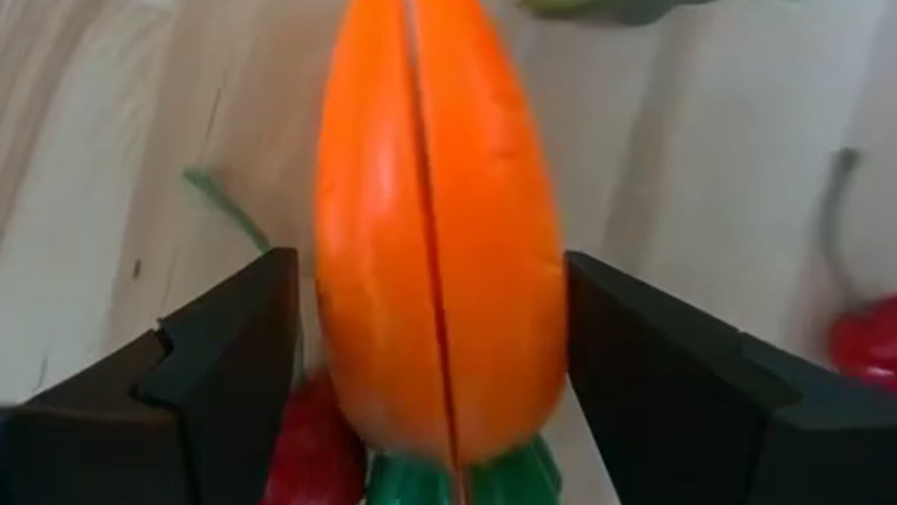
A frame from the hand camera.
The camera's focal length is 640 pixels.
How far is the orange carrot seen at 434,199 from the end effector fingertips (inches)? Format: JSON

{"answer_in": 1.2}

